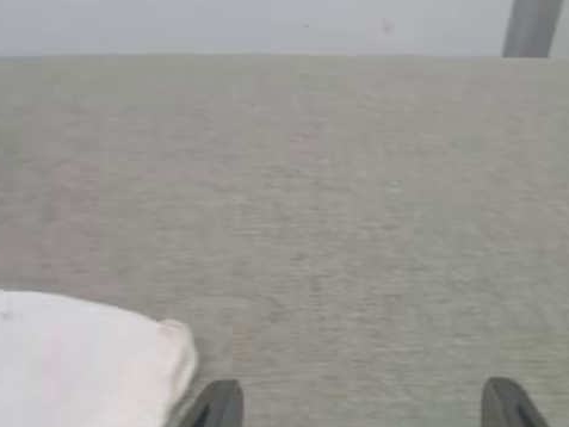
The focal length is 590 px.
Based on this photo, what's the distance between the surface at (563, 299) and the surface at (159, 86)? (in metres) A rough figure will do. 0.21 meters
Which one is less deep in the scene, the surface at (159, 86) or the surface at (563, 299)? the surface at (563, 299)
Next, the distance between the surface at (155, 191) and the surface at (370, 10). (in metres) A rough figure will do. 0.32 meters
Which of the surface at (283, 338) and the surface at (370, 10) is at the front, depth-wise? the surface at (283, 338)
